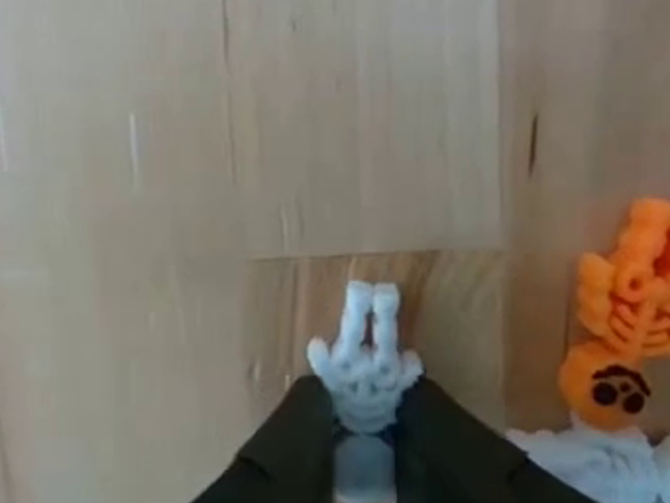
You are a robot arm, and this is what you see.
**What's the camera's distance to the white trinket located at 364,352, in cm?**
The white trinket located at 364,352 sits about 10.3 cm away.

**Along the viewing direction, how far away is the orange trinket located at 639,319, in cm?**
Its depth is about 9.3 cm.

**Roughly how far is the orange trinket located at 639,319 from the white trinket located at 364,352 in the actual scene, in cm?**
Close to 4.1 cm.

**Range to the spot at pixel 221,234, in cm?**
Close to 10.5 cm.

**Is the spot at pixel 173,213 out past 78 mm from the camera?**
yes

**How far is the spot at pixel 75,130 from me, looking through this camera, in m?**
Approximately 0.104 m.

